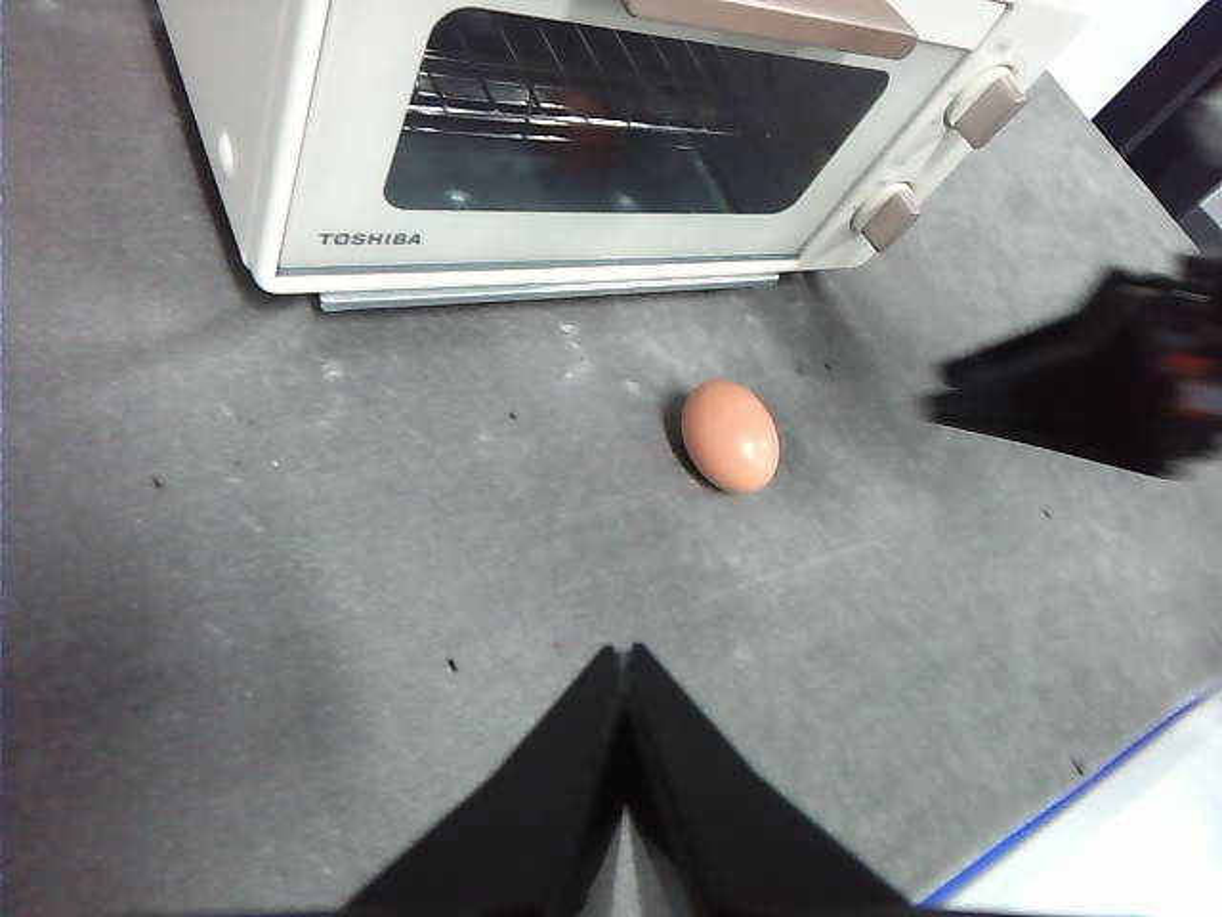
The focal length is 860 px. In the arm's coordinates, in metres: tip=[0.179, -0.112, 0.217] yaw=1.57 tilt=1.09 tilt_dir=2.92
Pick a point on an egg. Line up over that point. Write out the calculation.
Egg: at (732, 440)
Spot straight below the gripper: below the picture
Gap right in the picture ~ 0.123 m
Gap up in the picture ~ 0.214 m
Picture right, in the arm's axes = (cos(yaw), sin(yaw)) = (cos(1.57), sin(1.57)) = (0.001, 1.000)
Picture up, in the arm's axes = (-sin(yaw), cos(yaw)) = (-1.000, 0.001)
Move = gap right * picture right + gap up * picture up = 0.123 * (0.001, 1.000) + 0.214 * (-1.000, 0.001) = (-0.214, 0.123) m
Target = tip + move = (0.179, -0.112) + (-0.214, 0.123) = (-0.035, 0.011) m
Distance to move = sqrt((-0.214)**2 + 0.123**2) = 0.247 m
Already lined up (within 0.02 m)? 0.247 >= 0.02, so no
